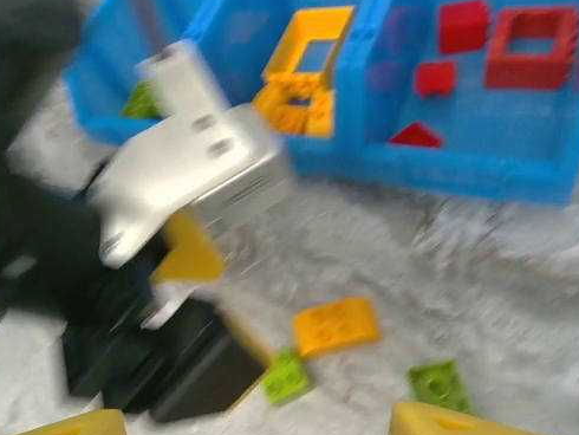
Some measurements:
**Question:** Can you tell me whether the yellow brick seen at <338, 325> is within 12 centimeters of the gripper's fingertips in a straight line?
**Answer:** no

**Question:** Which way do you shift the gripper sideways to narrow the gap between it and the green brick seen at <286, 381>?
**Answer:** right

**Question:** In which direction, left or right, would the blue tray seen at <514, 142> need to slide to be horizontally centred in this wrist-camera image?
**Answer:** left

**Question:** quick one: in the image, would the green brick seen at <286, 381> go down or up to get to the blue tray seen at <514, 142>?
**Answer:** up

